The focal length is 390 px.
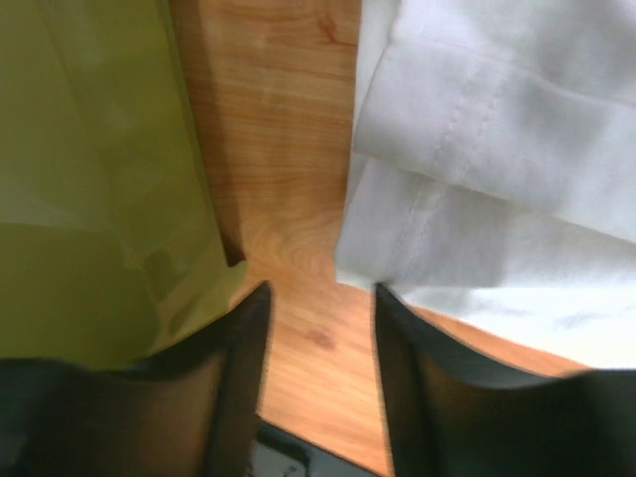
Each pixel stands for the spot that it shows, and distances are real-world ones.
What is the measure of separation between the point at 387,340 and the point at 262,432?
0.707 ft

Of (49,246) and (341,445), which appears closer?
(49,246)

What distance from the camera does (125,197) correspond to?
0.331 ft

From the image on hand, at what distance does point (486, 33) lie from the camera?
9.7cm

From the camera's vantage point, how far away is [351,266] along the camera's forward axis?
143 millimetres

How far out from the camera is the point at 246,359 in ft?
0.34

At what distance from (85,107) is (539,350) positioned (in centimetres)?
16.6

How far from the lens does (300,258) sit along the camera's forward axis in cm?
17.2

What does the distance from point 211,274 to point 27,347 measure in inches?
2.78

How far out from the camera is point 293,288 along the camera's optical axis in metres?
0.19

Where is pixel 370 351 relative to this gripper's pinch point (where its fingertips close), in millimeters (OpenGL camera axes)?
(23, -33, -41)

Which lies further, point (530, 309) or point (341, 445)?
point (341, 445)

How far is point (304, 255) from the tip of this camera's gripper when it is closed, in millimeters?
27

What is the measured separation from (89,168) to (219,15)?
0.07m

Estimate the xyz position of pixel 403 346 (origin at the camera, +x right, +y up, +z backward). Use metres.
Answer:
(0.019, -0.025, -0.093)

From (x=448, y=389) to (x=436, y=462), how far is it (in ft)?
0.06

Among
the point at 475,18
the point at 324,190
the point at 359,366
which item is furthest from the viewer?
the point at 359,366

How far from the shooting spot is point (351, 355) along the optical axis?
0.20 m

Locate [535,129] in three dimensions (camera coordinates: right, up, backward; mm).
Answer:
(56, 30, -102)

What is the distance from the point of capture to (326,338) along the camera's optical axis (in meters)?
0.20

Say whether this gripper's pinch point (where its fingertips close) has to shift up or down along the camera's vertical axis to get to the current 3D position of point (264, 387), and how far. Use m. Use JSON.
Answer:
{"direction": "down", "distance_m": 0.074}

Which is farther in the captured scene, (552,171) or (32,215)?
(552,171)

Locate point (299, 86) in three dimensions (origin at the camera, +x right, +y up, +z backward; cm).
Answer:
(-0.8, 5.1, -12.8)

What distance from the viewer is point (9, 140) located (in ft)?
0.24

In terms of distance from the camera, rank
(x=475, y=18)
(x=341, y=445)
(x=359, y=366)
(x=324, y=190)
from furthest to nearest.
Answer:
(x=341, y=445) → (x=359, y=366) → (x=324, y=190) → (x=475, y=18)

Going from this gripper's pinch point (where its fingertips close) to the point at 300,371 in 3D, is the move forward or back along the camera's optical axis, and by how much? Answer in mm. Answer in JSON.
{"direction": "forward", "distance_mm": 75}

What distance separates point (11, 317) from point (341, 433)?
0.21 meters
